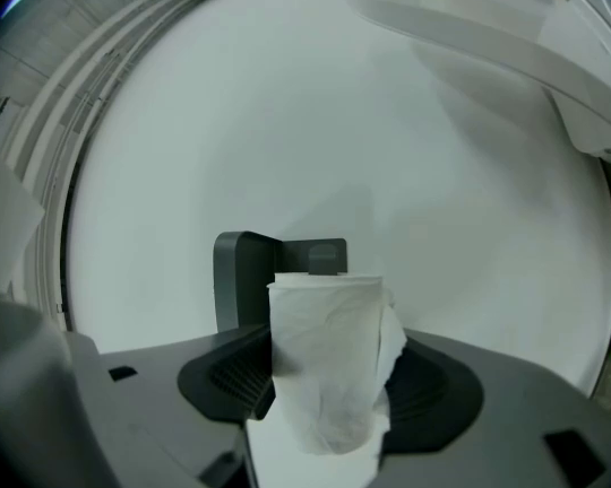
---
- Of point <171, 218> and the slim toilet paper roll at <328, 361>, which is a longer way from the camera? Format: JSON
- {"result": "point <171, 218>"}
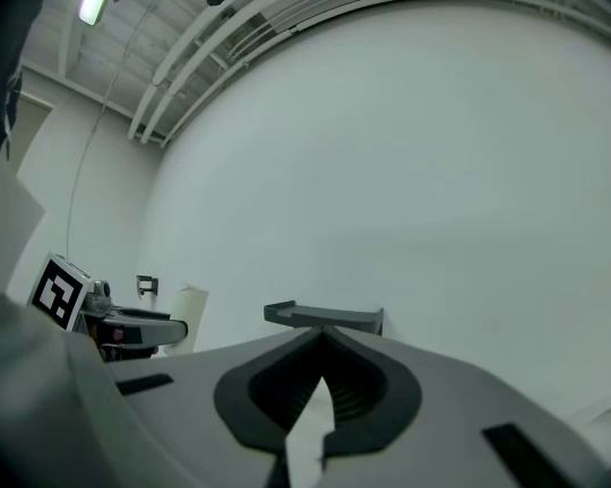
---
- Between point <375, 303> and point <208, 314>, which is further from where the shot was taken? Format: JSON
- {"result": "point <208, 314>"}
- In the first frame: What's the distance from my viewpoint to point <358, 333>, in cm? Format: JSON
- {"result_cm": 7}
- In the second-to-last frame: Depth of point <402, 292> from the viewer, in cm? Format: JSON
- {"result_cm": 18}
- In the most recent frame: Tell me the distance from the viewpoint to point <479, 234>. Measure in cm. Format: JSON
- {"result_cm": 19}
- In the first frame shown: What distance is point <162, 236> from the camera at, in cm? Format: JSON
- {"result_cm": 26}
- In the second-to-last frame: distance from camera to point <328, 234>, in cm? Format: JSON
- {"result_cm": 20}
